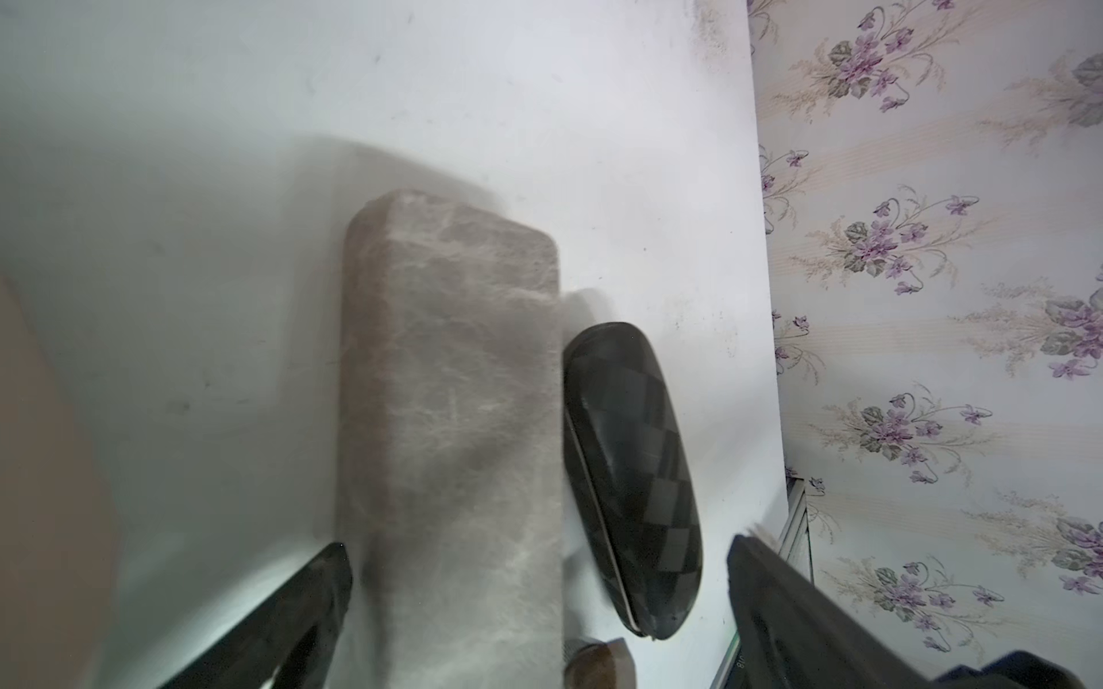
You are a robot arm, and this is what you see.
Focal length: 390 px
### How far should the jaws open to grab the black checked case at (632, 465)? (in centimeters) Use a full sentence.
The width across the black checked case at (632, 465) works out to 5.8 centimeters.

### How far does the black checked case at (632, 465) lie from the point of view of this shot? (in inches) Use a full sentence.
Seen from the camera, the black checked case at (632, 465) lies at a depth of 6.7 inches.

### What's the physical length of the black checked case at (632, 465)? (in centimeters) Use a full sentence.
Measured end to end, the black checked case at (632, 465) is approximately 15.2 centimeters.

